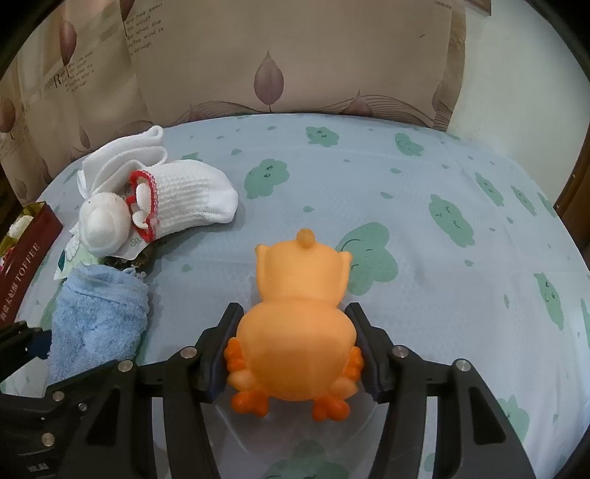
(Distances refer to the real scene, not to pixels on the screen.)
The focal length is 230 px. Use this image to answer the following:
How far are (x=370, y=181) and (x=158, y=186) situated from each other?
0.596 feet

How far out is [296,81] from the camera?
281 millimetres

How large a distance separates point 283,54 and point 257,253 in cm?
32.6

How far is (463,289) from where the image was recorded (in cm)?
12.6

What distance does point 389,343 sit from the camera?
8.2cm

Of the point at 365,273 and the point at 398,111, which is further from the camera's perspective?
the point at 398,111

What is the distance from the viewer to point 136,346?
0.344 ft

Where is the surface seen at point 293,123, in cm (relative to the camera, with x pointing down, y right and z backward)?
(-18.9, 0.0, -30.3)

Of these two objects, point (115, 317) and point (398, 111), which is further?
point (398, 111)

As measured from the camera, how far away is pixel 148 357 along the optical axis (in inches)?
4.15

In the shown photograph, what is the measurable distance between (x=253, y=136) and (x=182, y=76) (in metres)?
0.194

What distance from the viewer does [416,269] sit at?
14.0 cm

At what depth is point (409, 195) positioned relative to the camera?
0.628 ft

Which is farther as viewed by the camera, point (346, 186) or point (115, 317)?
point (346, 186)

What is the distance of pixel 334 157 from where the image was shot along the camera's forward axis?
235 mm

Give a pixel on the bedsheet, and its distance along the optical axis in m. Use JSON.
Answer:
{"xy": [424, 192], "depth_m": 0.196}

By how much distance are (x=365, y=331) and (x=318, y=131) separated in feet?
0.907

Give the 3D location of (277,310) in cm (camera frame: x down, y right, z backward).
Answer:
(2.3, -0.6, -8.3)
